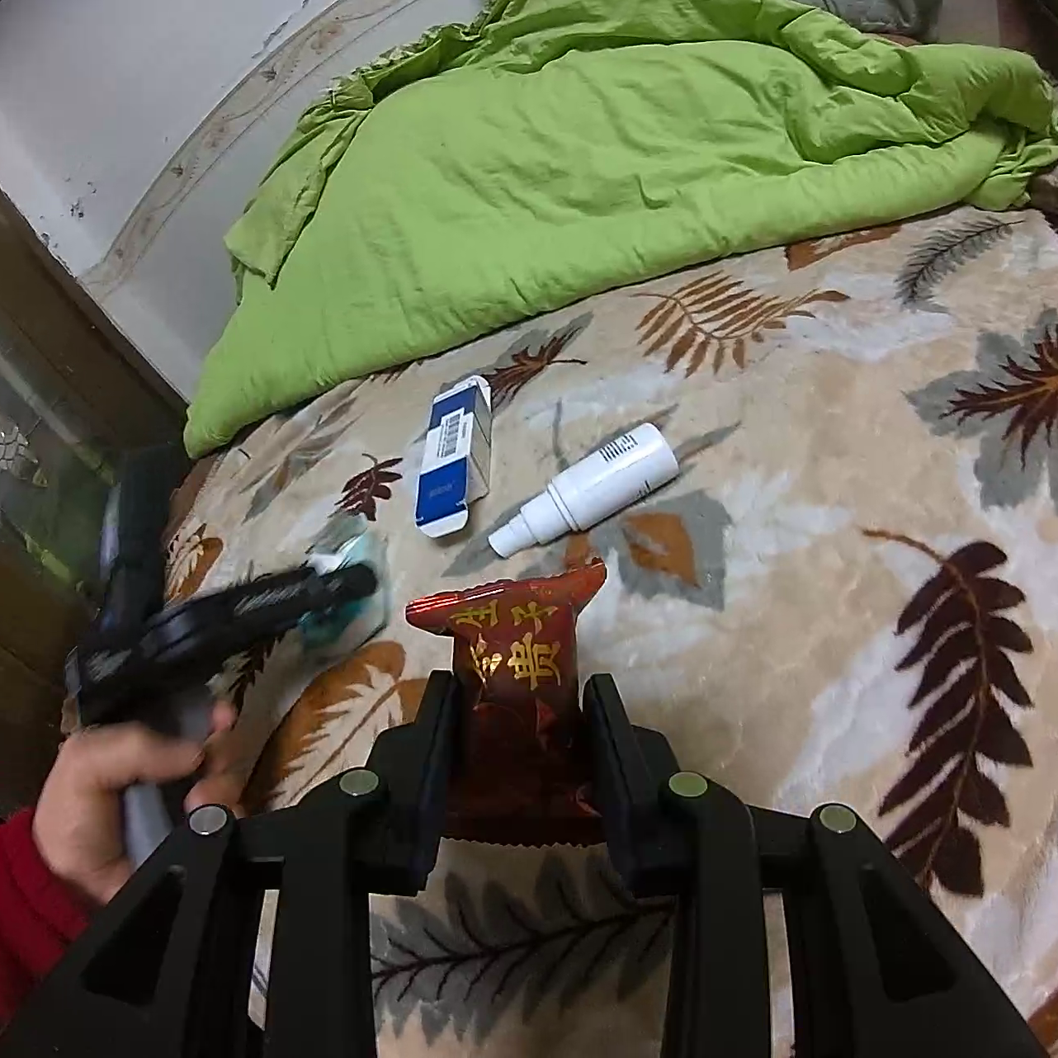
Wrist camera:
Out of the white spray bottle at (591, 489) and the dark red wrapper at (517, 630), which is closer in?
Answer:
The dark red wrapper.
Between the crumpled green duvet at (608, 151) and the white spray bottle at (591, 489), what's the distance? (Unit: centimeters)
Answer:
Approximately 40.9 centimeters.
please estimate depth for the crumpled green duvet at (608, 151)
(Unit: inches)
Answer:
Approximately 15.1 inches.
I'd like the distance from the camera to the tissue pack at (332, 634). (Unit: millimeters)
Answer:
Approximately 293 millimeters.
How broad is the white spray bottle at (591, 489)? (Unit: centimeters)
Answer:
Approximately 3.0 centimeters.
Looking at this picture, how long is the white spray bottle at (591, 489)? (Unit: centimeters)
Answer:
Approximately 10.0 centimeters.
